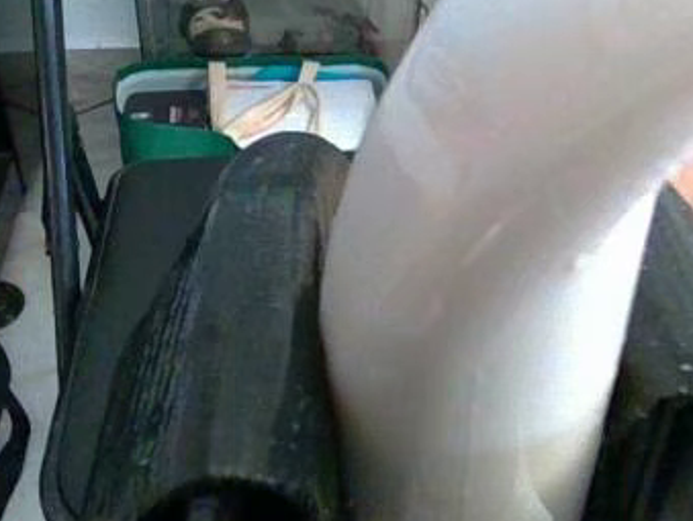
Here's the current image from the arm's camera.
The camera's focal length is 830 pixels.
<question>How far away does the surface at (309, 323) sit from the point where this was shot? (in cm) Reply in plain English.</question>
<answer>About 6.5 cm.</answer>
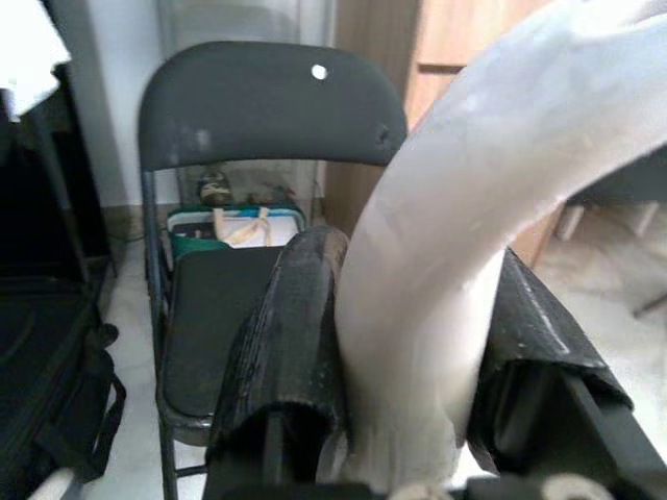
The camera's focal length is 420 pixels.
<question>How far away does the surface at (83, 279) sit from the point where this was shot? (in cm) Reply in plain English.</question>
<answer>About 93.8 cm.</answer>
